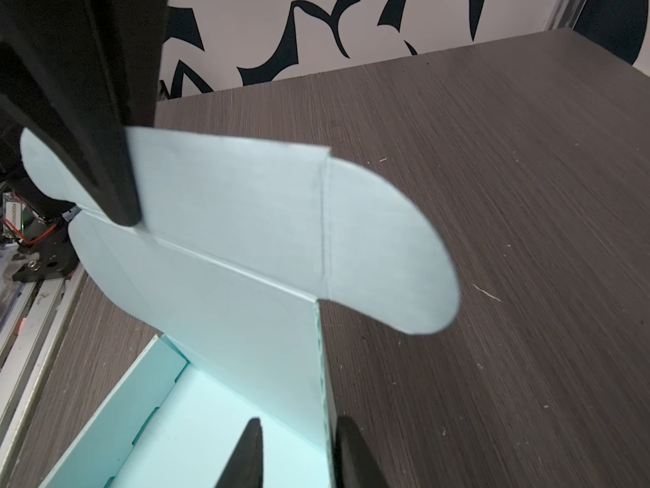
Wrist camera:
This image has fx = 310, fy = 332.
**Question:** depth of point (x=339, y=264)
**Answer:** about 0.078m

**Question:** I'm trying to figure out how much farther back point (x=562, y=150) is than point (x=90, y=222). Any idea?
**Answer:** about 0.231m

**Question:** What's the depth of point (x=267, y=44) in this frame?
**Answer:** about 0.562m

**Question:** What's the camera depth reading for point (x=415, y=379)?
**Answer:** about 0.228m

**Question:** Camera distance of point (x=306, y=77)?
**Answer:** about 0.531m

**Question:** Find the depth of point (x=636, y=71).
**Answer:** about 0.464m

